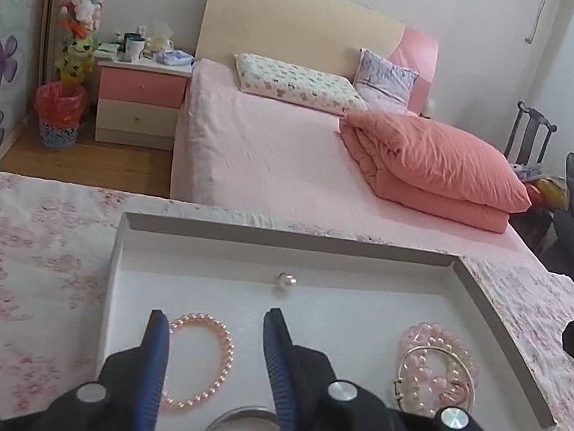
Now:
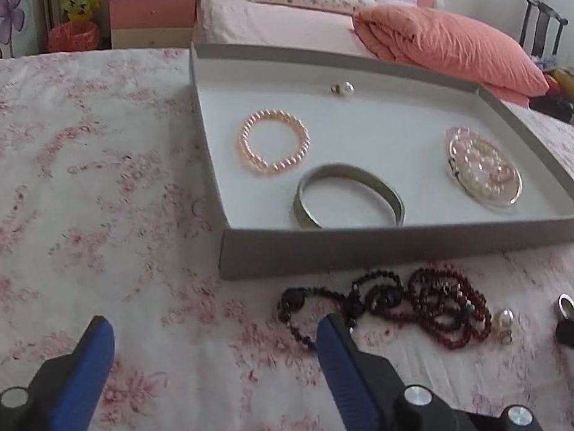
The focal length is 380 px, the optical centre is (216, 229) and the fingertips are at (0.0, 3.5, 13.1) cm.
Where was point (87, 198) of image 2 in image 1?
out of view
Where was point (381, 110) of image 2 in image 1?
[329, 302]
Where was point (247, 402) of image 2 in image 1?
out of view
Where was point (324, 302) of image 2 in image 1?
out of view
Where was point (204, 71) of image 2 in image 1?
[133, 245]
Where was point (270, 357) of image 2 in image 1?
out of view
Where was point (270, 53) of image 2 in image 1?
[211, 230]
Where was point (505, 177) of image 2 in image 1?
[457, 398]
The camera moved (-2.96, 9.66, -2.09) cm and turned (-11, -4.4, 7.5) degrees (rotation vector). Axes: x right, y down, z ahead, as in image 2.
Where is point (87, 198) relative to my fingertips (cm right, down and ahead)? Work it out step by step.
Same point in image 1: out of view, so can't triangulate
Estimated depth ~ 20.6 cm
Right of the camera ~ -7.3 cm
Down from the camera ~ -1.7 cm
Offset = (right, down, depth) - fingertips = (-7.3, -1.7, 20.6) - (0.0, 3.5, 13.1) = (-7.3, -5.2, 7.5) cm
Is that point where the fingertips would close? no
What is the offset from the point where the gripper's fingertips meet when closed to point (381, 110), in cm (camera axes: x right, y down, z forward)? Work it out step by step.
Same point in image 1: (329, 302)
Lens distortion: too large to triangulate
Estimated depth ~ 30.4 cm
Right of the camera ~ 14.7 cm
Down from the camera ~ -10.6 cm
Offset = (right, down, depth) - fingertips = (14.7, -10.6, 30.4) - (0.0, 3.5, 13.1) = (14.7, -14.1, 17.3) cm
Is that point where the fingertips would close? no
